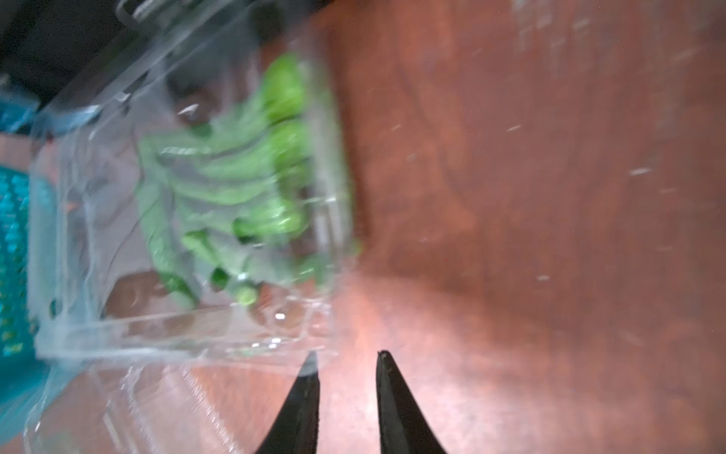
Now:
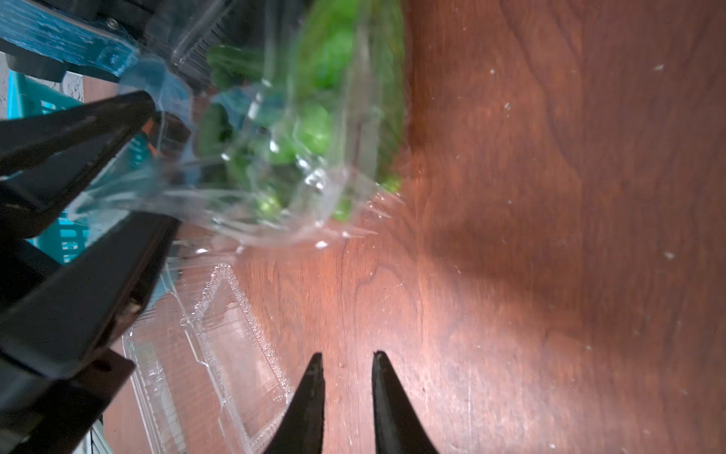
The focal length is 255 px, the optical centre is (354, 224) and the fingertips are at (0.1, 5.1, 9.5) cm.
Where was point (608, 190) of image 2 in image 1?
[494, 226]
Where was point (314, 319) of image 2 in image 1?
[259, 372]
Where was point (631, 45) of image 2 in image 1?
[493, 110]
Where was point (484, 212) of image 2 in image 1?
[404, 249]
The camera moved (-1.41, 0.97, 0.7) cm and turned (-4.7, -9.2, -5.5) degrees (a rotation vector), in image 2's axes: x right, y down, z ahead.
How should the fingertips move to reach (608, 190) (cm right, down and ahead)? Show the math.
Same point in image 1: (494, 226)
Lens distortion: small
With the camera's turn undone = (494, 226) rotated by (4.7, 9.2, 5.5) degrees = (553, 221)
Shift in x = 553 - 608 = -55 px
Pixels from centre = 553 - 354 = 199 px
Depth = (focal length * move right - pixels from centre * move ahead) / shift = (255 * (-1.41) - 199 * 0.7) / (-55) = (-359.55 - 139.3) / (-55) = -498.85 / (-55) = 9.1 cm
Right of the camera = (x - centre x) * depth / focal length = (608 - 354) * 9.1 / 255 = 9.1 cm
Down from the camera = (y - centre y) * depth / focal length = (190 - 224) * 9.1 / 255 = -1.2 cm
From the fingertips = (right, down, depth) - fingertips = (9.1, -1.2, 9.1) - (0.1, 5.1, 9.5) = (9.0, -6.3, -0.4) cm
If I closed now, would that point be between the fingertips? no
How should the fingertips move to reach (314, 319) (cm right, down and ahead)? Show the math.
Same point in image 1: (259, 372)
Lens distortion: small
With the camera's turn undone = (259, 372) rotated by (4.7, 9.2, 5.5) degrees = (295, 332)
Shift in x = 295 - 314 = -19 px
Pixels from centre = 295 - 354 = -59 px
Depth = (focal length * move right - pixels from centre * move ahead) / shift = (255 * (-1.41) - (-59) * 0.7) / (-19) = (-359.55 - (-41.3)) / (-19) = -318.25 / (-19) = 16.8 cm
Right of the camera ≈ -2.6 cm
Down from the camera ≈ 5.8 cm
From the fingertips = (right, down, depth) - fingertips = (-2.6, 5.8, 16.8) - (0.1, 5.1, 9.5) = (-2.7, 0.7, 7.3) cm
If I closed now, would that point be between the fingertips? no
